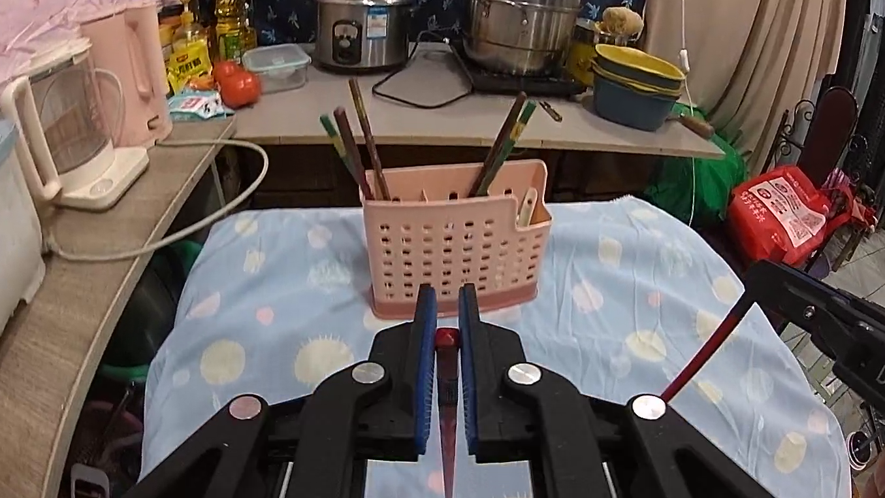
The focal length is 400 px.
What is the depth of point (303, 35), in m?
1.157
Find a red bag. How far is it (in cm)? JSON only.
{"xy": [778, 212], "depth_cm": 83.5}
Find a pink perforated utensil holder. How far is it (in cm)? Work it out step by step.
Position in the image: (433, 236)
Edges: (367, 246), (549, 233)
Apparent size = sqrt((549 - 367)**2 + (246 - 233)**2) = 182 px
Physical size ~ 17.9 cm
Depth = focal length * physical size / apparent size = 400 * 17.9 / 182 = 39.3 cm
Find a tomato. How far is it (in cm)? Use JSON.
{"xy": [241, 89], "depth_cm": 72.5}
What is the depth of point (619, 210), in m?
0.609
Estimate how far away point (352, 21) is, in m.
0.844
